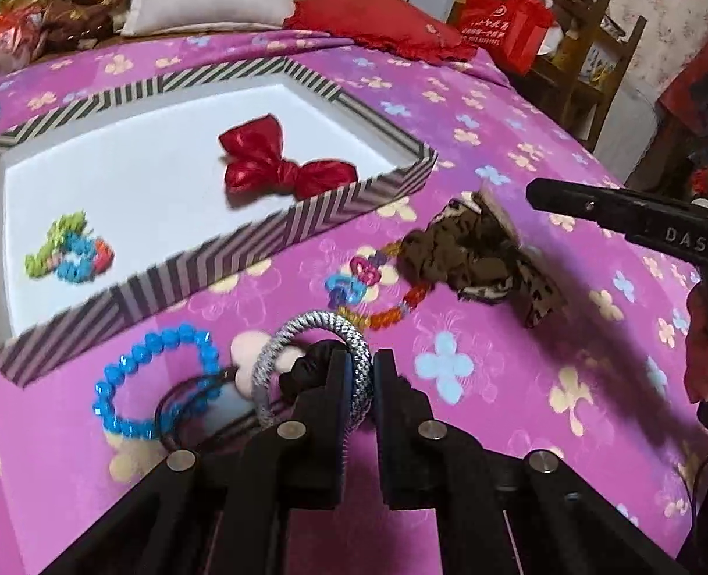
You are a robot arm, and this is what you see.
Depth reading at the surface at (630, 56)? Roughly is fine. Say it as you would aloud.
Eight hundred forty millimetres
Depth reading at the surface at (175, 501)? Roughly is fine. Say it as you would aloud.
Fifty-six millimetres
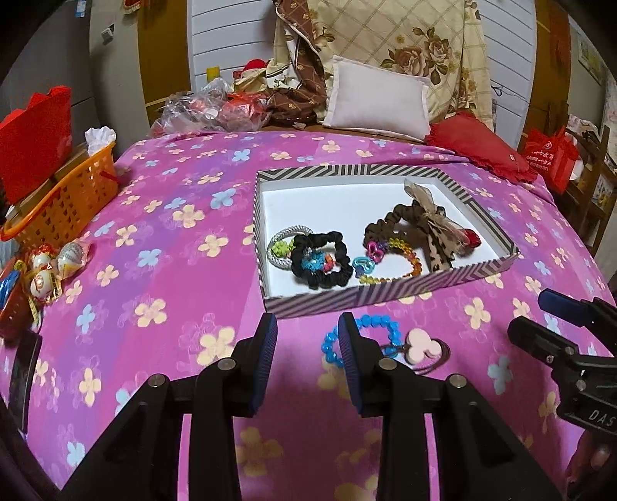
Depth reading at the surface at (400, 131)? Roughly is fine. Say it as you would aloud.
Seven hundred fourteen millimetres
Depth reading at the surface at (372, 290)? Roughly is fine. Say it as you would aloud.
One hundred ninety-five millimetres
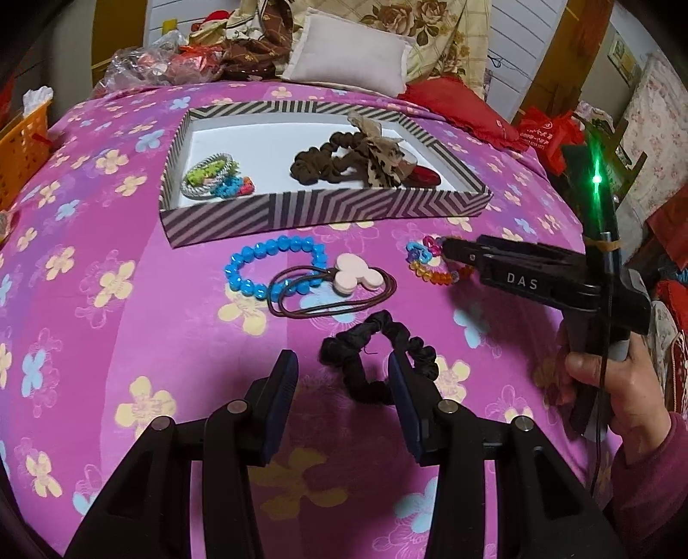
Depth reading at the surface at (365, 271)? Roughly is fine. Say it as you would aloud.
One hundred eighty-four millimetres
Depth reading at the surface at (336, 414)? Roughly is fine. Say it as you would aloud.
One hundred thirty-two millimetres
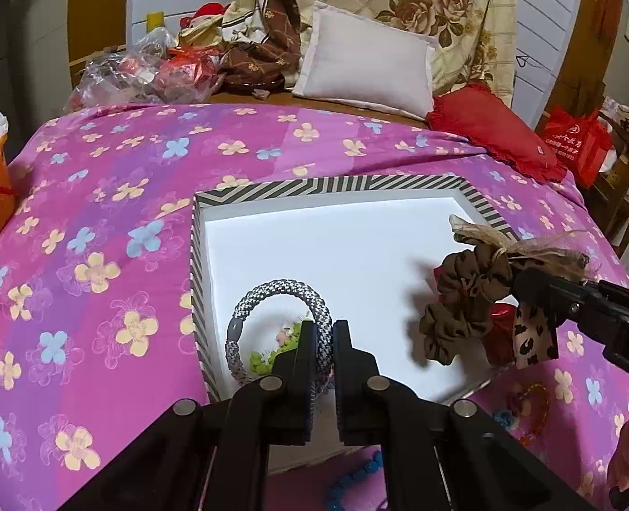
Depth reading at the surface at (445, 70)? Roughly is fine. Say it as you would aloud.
Seven hundred seven millimetres
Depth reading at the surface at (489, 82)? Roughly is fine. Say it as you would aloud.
Six hundred eighty-two millimetres
